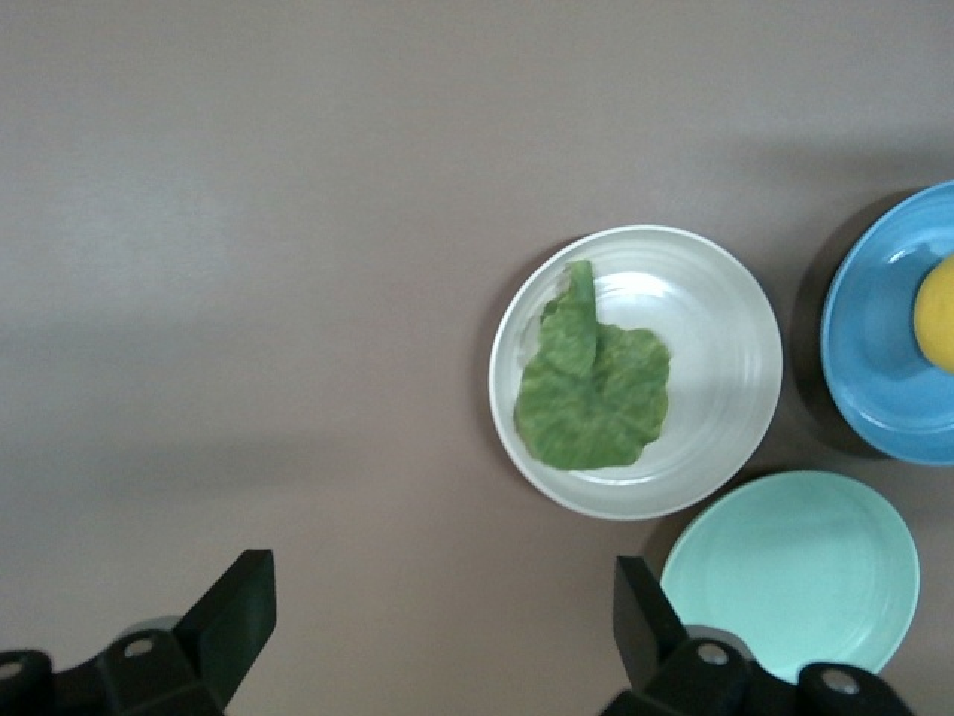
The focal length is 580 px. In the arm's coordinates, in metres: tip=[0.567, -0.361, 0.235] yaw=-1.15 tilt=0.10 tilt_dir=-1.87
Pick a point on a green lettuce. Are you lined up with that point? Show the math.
Green lettuce: pixel (591, 402)
Spot straight below the gripper: (442, 402)
Error right in the image ≈ 0.099 m
Error up in the image ≈ 0.002 m
Image right, in the arm's axes = (cos(yaw), sin(yaw)) = (cos(-1.15), sin(-1.15)) = (0.408, -0.913)
Image up, in the arm's axes = (-sin(yaw), cos(yaw)) = (0.913, 0.408)
Move = error right × image right + error up × image up = 0.099 × (0.408, -0.913) + 0.002 × (0.913, 0.408) = (0.042, -0.090) m
Target = tip + move = (0.567, -0.361) + (0.042, -0.090) = (0.609, -0.451) m
Length of the move = √(0.042² + (-0.090)²) = 0.099 m
Lined up (within 0.02 m)? 0.099 ≥ 0.02, so no
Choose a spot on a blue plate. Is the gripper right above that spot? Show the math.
Blue plate: pixel (892, 396)
Spot straight below the gripper: (442, 402)
Error right in the image ≈ 0.322 m
Error up in the image ≈ -0.003 m
Image right, in the arm's axes = (cos(yaw), sin(yaw)) = (cos(-1.15), sin(-1.15)) = (0.408, -0.913)
Image up, in the arm's axes = (-sin(yaw), cos(yaw)) = (0.913, 0.408)
Move = error right × image right + error up × image up = 0.322 × (0.408, -0.913) + (-0.003) × (0.913, 0.408) = (0.129, -0.295) m
Target = tip + move = (0.567, -0.361) + (0.129, -0.295) = (0.696, -0.656) m
Length of the move = √(0.129² + (-0.295)²) = 0.322 m
Lined up (within 0.02 m)? 0.322 ≥ 0.02, so no
